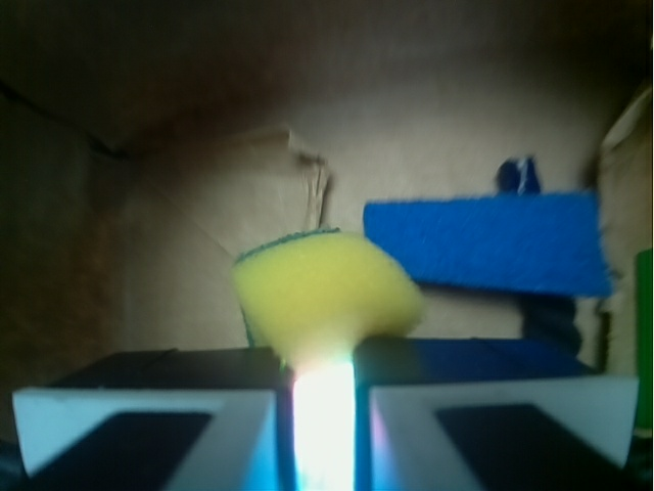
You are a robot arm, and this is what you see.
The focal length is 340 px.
- Give me the range from the camera to the flat blue sponge @ 485,243.
- That's 4.1 inches.
- Give me the range from the camera to the spot at 83,60.
- That's 4.0 inches.
- Give me the range from the camera to the spot at 153,31.
- That's 4.1 inches.
- Give me the range from the camera to the spot at 246,116.
- That's 5.7 inches.
- Give me the range from the camera to the spot at 648,297.
- That's 4.0 inches.
- Give me the range from the camera to the spot at 47,153.
- That's 4.6 inches.
- How far from the flat blue sponge @ 485,243 is the spot at 648,297?
- approx 2.5 inches
- Estimate depth: the spot at 214,169.
- Maybe 5.8 inches.
